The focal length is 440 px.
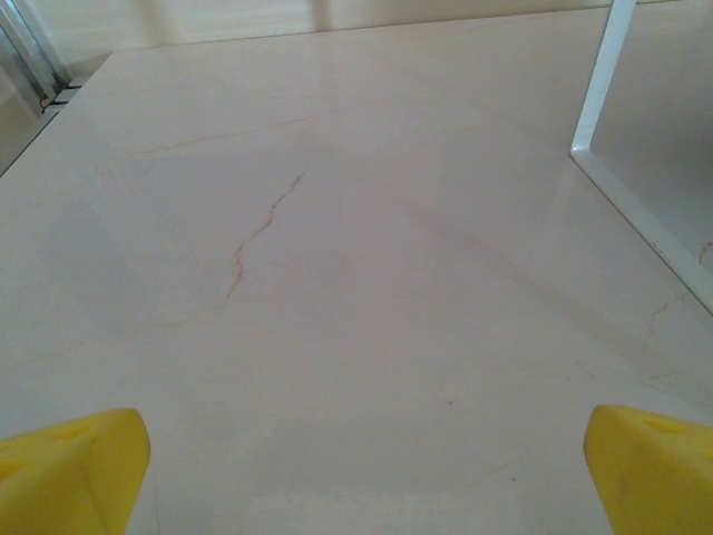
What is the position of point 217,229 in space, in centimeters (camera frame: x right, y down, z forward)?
(-7.5, -2.0, 23.5)

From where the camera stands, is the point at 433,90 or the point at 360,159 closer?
the point at 360,159

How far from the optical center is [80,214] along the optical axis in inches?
9.98

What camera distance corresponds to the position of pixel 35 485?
0.064 metres

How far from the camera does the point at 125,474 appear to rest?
3.43 inches

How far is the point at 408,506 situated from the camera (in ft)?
0.457

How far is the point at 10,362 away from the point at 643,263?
0.283 metres

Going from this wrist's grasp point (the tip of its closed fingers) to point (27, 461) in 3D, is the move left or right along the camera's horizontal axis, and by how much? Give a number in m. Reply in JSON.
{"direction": "left", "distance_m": 0.055}

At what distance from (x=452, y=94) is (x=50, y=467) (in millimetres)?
308

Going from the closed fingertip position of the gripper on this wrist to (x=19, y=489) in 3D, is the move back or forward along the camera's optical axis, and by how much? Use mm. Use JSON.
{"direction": "back", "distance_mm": 31}

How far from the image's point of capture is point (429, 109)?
0.977 ft

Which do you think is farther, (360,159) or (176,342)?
(360,159)

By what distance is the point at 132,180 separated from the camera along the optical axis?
27.2 centimetres

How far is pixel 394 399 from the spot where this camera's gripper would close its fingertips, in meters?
0.072

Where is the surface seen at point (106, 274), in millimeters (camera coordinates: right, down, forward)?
(-126, 4, 219)

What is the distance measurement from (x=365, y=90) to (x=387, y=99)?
0.022 metres

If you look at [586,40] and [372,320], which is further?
[586,40]

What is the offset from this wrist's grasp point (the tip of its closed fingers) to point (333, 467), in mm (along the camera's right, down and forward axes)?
(-10, 34, 56)

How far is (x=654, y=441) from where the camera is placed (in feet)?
0.239

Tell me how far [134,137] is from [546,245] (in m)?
0.278

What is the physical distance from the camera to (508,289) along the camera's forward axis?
19.2 cm

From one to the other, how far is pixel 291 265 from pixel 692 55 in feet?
1.095

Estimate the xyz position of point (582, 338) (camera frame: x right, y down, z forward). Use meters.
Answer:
(0.090, 0.028, 0.174)

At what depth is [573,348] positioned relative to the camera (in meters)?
0.171

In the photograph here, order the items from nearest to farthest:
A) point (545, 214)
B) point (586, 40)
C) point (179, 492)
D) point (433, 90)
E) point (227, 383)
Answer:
point (179, 492) → point (227, 383) → point (545, 214) → point (433, 90) → point (586, 40)

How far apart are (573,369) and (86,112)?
14.83 inches

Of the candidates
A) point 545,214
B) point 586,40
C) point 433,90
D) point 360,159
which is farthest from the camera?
point 586,40
